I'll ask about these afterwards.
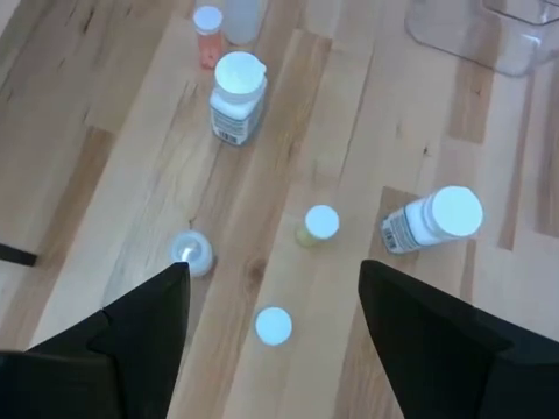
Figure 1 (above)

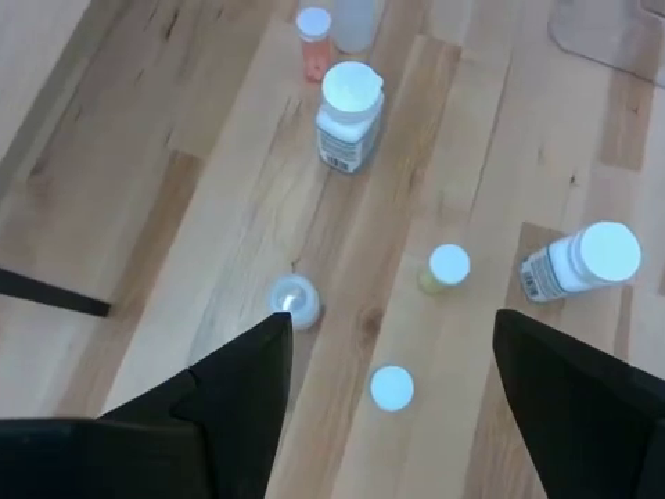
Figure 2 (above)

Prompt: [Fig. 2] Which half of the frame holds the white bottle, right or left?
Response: right

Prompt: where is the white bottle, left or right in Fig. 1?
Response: right

